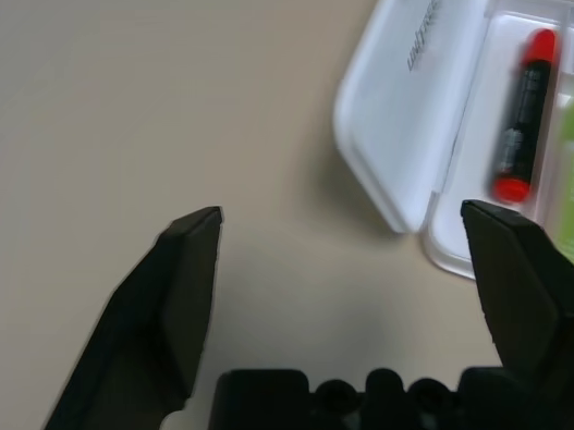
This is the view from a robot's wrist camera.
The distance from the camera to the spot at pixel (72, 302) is 0.22 metres.
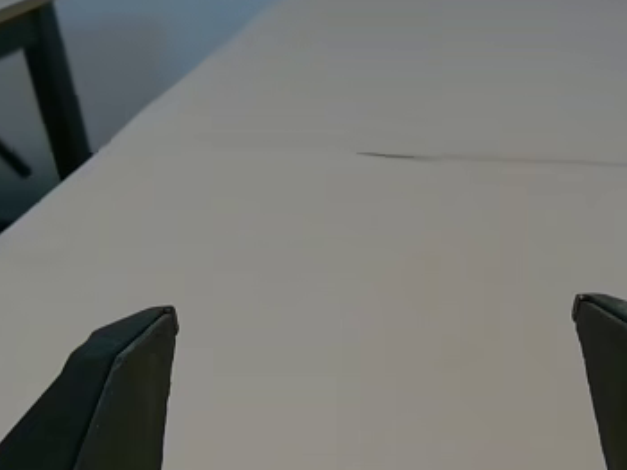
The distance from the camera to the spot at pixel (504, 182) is 0.43 metres.
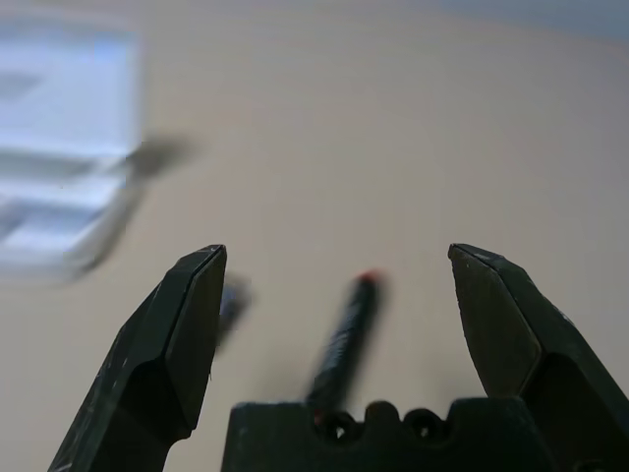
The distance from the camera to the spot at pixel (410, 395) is 0.18 metres.
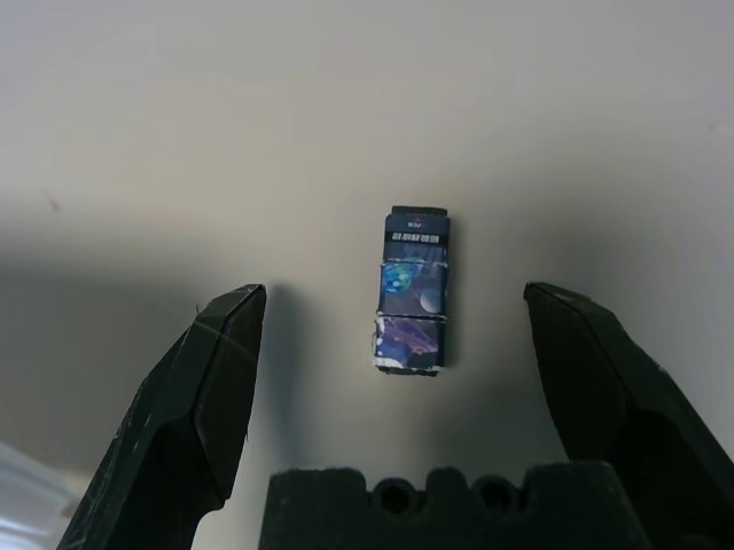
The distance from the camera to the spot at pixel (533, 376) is 0.12 metres.
